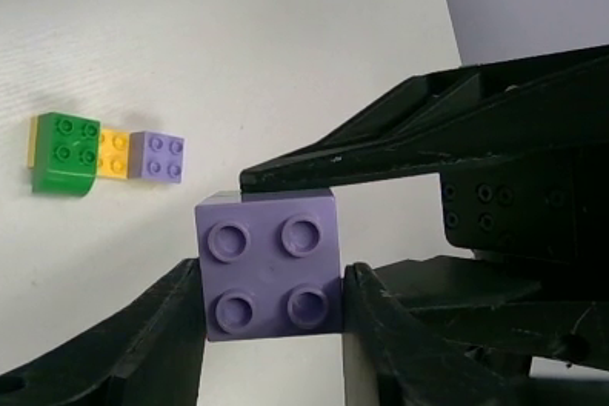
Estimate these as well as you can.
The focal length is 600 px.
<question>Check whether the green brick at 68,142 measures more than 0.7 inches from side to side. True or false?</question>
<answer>true</answer>
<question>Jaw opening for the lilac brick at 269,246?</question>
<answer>around 1.3 inches</answer>
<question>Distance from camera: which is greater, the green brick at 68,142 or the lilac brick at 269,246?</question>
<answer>the green brick</answer>
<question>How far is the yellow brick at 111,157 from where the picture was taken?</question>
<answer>around 15.6 inches</answer>
